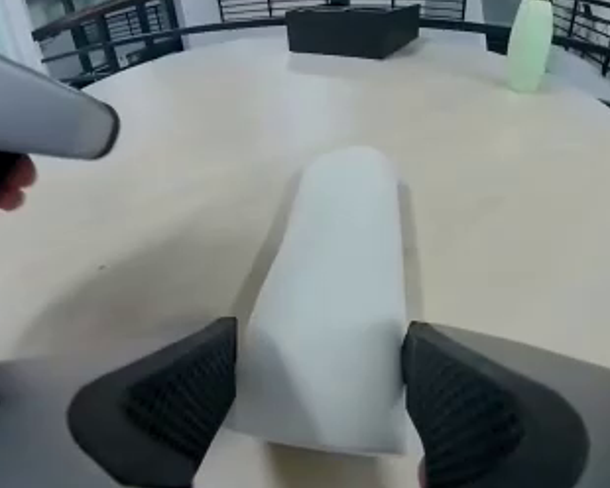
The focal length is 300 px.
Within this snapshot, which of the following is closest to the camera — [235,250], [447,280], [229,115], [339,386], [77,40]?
[339,386]

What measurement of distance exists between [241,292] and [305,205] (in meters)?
0.060

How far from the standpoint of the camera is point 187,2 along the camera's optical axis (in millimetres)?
4650

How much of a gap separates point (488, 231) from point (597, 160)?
0.573 ft

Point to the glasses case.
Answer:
[333, 280]

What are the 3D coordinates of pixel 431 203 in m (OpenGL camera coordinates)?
(0.086, 0.025, -0.190)

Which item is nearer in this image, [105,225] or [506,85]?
[105,225]

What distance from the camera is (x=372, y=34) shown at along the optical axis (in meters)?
0.402

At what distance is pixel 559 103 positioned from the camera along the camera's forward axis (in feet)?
0.927

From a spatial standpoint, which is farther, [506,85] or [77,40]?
[77,40]

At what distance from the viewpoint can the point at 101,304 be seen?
161 mm

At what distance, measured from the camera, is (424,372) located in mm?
85

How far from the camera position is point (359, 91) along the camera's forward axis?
33.4 centimetres

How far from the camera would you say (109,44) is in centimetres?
118.4

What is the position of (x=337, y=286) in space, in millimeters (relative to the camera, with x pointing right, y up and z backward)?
(12, -17, -116)

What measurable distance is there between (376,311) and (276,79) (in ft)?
1.280

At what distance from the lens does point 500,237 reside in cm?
16.4

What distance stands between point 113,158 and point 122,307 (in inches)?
7.95
